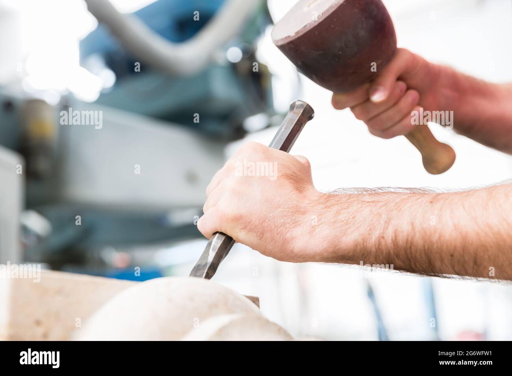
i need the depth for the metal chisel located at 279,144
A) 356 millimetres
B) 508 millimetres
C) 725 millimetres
C)
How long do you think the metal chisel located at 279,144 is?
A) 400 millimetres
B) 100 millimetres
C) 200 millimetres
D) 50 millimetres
C)
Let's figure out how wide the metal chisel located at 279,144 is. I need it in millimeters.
19 millimetres
